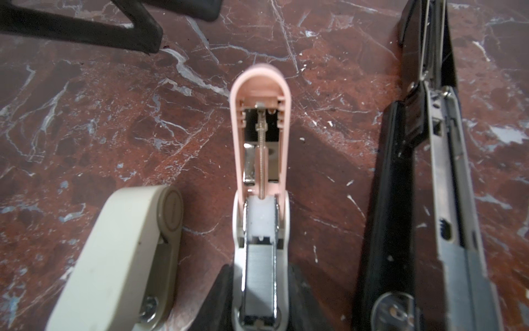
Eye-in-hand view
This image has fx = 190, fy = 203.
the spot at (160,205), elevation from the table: 1.0 inches
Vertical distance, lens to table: 4.5 inches
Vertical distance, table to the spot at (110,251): 1.3 inches
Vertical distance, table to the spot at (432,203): 1.2 inches
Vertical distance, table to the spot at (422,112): 1.2 inches
